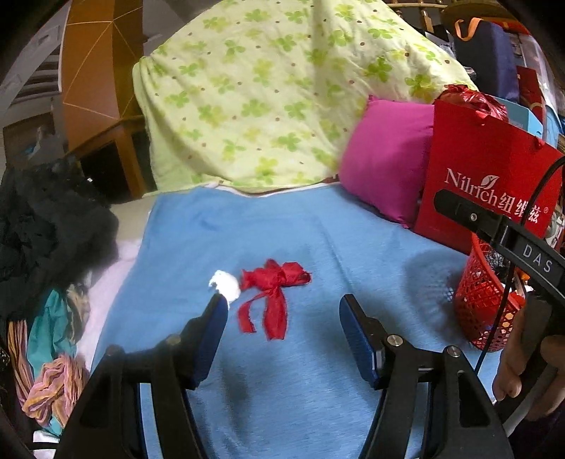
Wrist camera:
Input: Need depth of point [381, 241] from the camera.
Output: About 45.5 cm.
Input: For this image, is the camera closer to point [327, 72] or not, when compared with point [241, 402]?
Output: No
Input: What's the straight distance from point [241, 402] over to point [381, 241]?
Output: Around 41.9 cm.
Input: Does point [265, 253] appear closer to the camera than point [254, 408] in this picture?
Output: No
Input: I want to know how far point [451, 138] is from the camera.
Output: 27.9 cm, roughly.
Input: Not the pixel distance, the real one: how far is point [327, 72] from point [254, 408]?
Output: They're about 104.9 cm apart.
